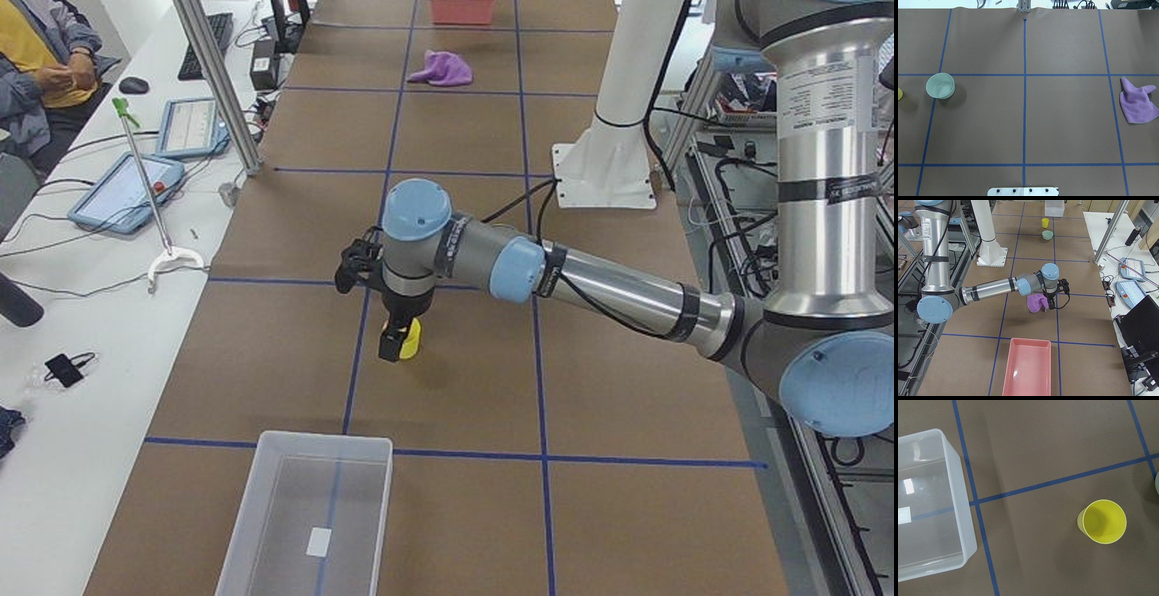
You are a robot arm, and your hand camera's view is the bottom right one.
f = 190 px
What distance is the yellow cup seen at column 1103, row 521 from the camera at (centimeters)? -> 39.8 cm.
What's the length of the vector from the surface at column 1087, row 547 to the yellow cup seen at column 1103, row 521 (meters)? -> 0.069 m.
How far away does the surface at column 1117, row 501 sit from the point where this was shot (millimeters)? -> 427 mm.
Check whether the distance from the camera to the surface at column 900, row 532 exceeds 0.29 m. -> Yes.
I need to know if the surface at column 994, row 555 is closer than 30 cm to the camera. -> No.
